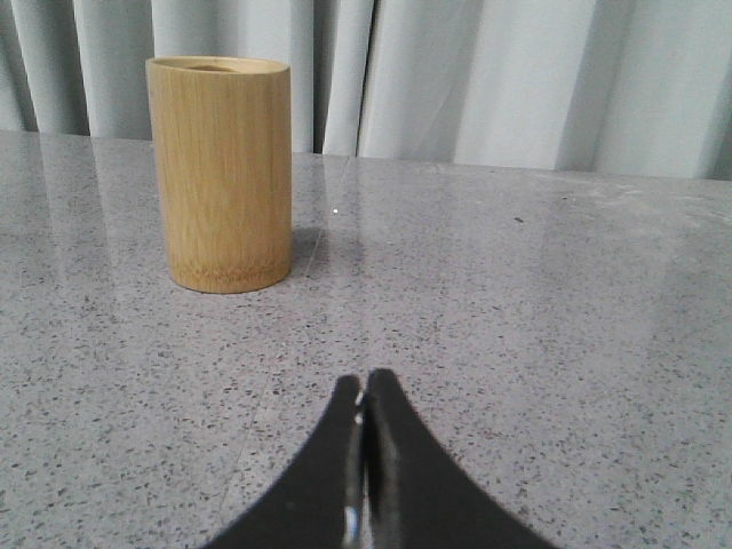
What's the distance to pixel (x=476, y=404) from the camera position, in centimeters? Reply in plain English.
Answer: Looks like 25.9 cm.
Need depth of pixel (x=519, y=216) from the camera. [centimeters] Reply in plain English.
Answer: The depth is 50.9 cm.
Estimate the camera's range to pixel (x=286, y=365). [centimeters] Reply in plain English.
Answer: The camera is 27.9 cm from pixel (x=286, y=365).
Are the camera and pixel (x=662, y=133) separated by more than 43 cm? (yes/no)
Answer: Yes.
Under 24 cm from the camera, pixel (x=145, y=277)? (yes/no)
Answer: No.
